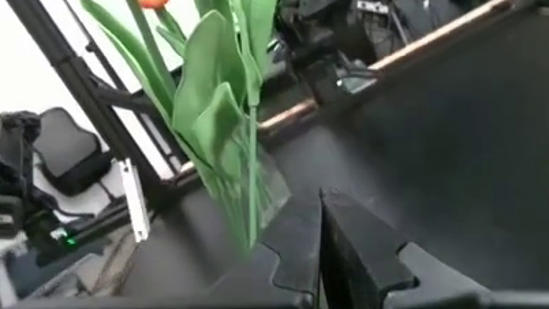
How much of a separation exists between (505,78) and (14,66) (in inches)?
136.73

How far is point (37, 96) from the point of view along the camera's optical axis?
3417mm

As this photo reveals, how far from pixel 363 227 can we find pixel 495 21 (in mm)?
782

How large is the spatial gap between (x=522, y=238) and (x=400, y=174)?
0.172 meters

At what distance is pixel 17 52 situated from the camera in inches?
125.81

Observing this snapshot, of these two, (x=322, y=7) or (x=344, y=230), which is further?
(x=322, y=7)

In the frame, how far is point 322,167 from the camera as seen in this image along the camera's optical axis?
1.990ft

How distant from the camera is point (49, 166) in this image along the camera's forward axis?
3643 millimetres

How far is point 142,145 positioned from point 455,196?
57.5 cm

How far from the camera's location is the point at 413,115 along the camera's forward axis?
23.53 inches

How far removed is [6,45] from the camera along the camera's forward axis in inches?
122.87

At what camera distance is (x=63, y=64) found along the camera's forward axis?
740 mm

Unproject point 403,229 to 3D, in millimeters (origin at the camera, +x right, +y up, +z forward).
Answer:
(118, -67, 405)

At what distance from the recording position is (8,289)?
5.961 ft

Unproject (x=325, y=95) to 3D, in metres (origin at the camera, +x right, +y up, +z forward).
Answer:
(0.090, 0.104, 0.766)

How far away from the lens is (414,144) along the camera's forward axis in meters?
0.525

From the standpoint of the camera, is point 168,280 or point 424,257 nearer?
point 424,257

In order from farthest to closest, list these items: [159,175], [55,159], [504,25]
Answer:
[55,159] > [159,175] > [504,25]

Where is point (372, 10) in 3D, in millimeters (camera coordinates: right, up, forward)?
(128, 188, 565)

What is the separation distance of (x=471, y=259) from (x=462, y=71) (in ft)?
1.258

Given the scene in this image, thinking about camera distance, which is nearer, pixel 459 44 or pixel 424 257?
pixel 424 257

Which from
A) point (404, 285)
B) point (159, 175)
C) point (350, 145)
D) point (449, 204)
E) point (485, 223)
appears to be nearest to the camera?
point (404, 285)

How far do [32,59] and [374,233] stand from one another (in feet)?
12.504
